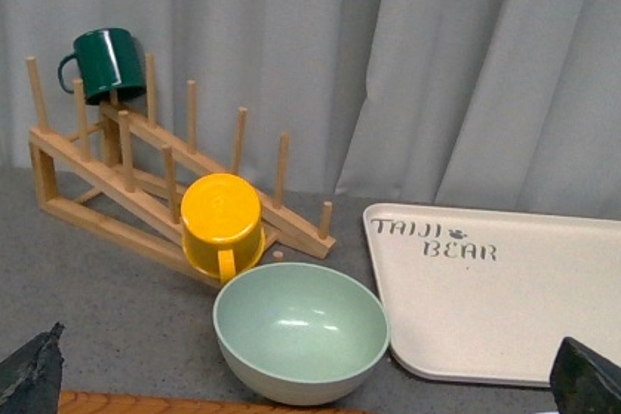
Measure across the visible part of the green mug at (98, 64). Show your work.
Actual span ≈ 7.2 cm
Opposite edges: (92, 32), (105, 97)
Span in the image = √((105 - 92)² + (97 - 32)²) = 66 px
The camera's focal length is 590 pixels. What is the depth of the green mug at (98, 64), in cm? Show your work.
Distance = focal length · actual span / span in the image = 590 · 7.2 / 66 = 64.4 cm
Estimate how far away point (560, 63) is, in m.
0.63
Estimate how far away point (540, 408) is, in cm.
47.6
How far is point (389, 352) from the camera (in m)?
0.52
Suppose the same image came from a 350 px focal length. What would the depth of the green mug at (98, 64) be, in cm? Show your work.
Distance = focal length · actual span / span in the image = 350 · 7.2 / 66 = 38.2 cm
